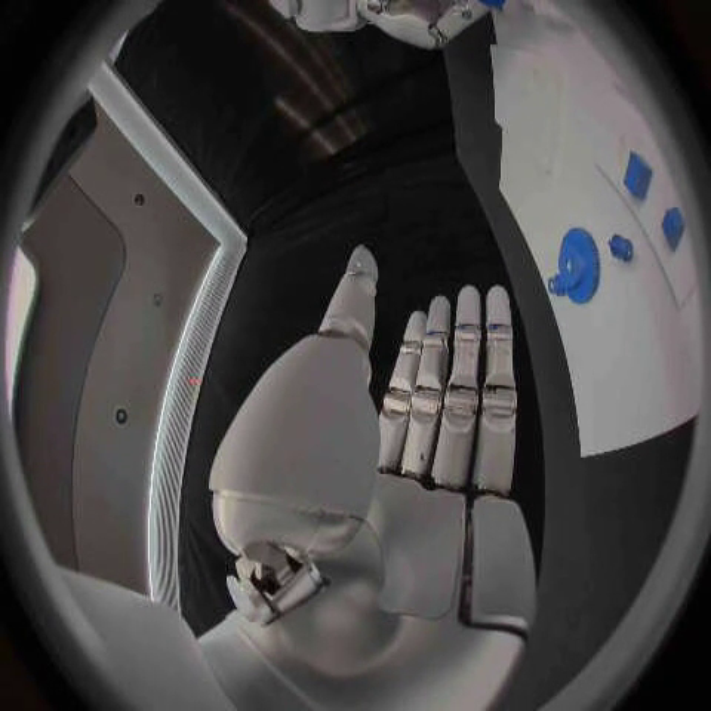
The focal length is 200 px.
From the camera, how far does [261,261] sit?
1.35 metres

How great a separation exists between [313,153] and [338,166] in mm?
183

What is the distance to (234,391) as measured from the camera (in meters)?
1.10

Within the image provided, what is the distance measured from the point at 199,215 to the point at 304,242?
3.486 feet

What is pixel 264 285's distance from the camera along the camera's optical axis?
1238 mm

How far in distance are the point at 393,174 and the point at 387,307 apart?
29.88 inches

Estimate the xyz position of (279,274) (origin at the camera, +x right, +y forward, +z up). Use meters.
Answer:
(-0.505, 1.188, 0.416)

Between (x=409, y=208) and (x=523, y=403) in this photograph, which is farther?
(x=409, y=208)

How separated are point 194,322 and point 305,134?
136.2 centimetres

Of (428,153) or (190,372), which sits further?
(190,372)

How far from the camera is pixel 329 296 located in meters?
0.95

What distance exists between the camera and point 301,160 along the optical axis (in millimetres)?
1079

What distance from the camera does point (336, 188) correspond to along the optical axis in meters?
1.20

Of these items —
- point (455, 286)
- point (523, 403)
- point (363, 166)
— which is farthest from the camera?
point (363, 166)

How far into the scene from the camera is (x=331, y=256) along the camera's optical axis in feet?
3.35

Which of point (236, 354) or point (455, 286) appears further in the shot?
point (236, 354)

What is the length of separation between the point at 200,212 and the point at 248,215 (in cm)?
43.2

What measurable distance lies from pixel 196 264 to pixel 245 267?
42.8cm

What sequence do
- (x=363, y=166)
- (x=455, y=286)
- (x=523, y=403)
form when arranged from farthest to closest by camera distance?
(x=363, y=166)
(x=455, y=286)
(x=523, y=403)

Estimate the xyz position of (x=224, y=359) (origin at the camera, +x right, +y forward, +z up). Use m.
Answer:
(-0.950, 1.241, -0.020)

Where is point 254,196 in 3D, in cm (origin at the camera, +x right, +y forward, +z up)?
(-85.9, 132.8, 105.5)

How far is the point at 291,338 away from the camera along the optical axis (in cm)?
98.1

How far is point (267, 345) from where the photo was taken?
105.7cm
